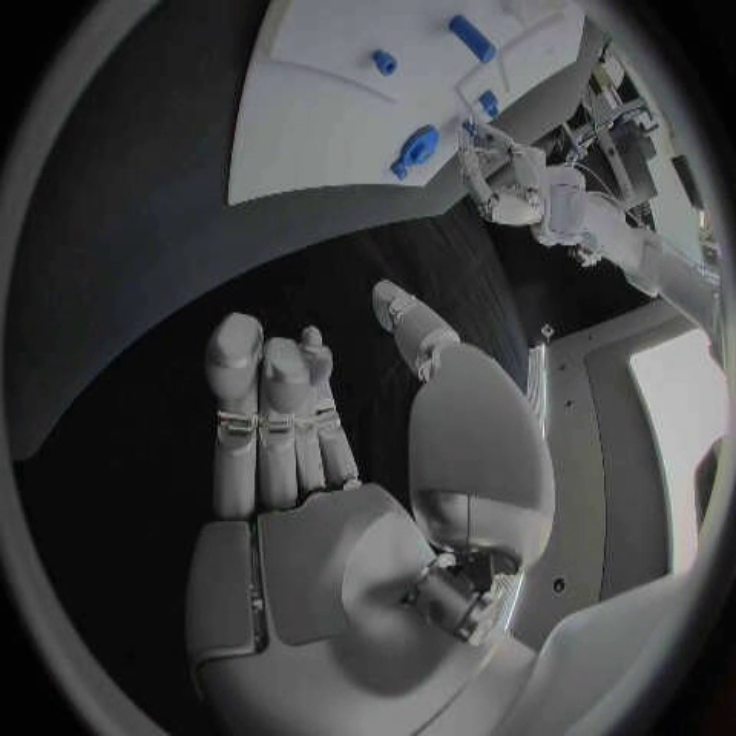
distance camera to the spot at pixel [281, 181] - 16.4cm
the spot at pixel [226, 275] depth from viewpoint - 23.9cm
range delta the spot at pixel [445, 163] minus the spot at pixel [198, 239] - 15.6cm
measured depth of the spot at pixel [399, 198] - 38.9cm
sensor-to-spot at pixel [344, 146] distance - 16.7cm
